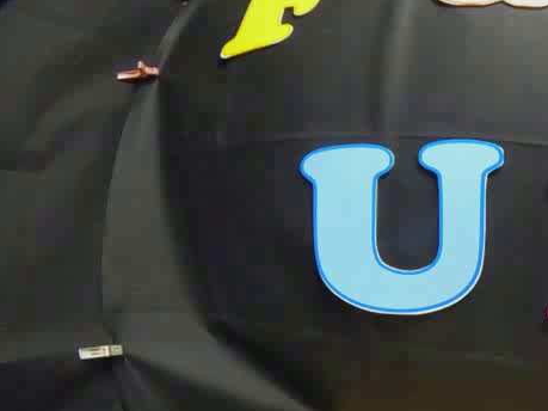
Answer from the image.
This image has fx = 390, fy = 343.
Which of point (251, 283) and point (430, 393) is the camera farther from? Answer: point (251, 283)
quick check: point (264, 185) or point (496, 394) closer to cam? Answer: point (496, 394)
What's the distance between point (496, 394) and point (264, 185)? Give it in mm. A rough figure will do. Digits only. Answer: 571
